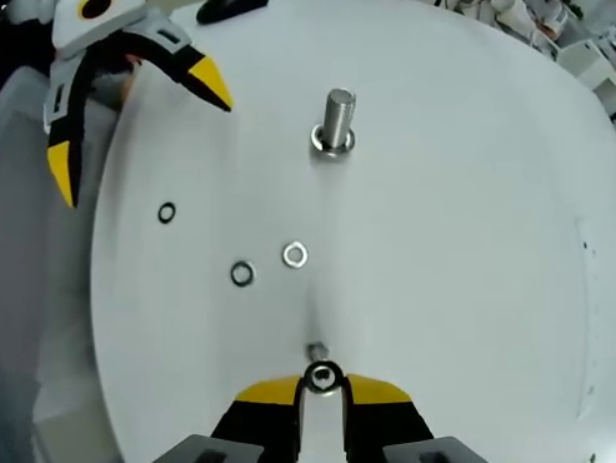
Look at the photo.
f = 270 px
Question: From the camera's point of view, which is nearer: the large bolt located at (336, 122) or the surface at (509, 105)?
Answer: large bolt located at (336, 122)

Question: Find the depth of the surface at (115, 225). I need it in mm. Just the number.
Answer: 203

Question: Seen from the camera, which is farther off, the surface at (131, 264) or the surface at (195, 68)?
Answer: surface at (131, 264)

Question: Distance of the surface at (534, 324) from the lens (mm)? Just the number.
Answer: 188

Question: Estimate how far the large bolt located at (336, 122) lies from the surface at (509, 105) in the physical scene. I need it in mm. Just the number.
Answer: 295

